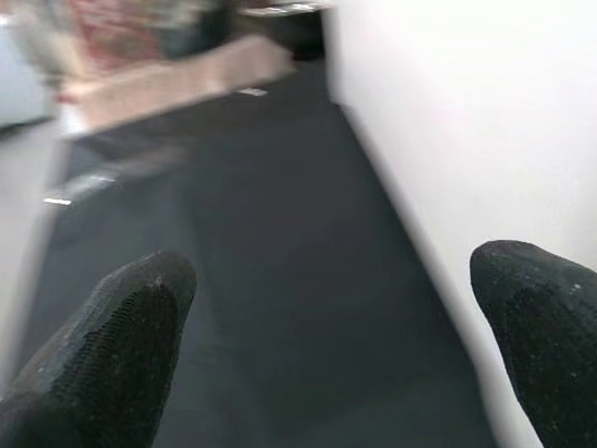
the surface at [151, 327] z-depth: 7.9 cm
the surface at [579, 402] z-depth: 6.9 cm
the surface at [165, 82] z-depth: 111.9 cm
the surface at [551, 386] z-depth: 7.5 cm
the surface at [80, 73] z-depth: 109.4 cm
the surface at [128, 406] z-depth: 7.1 cm
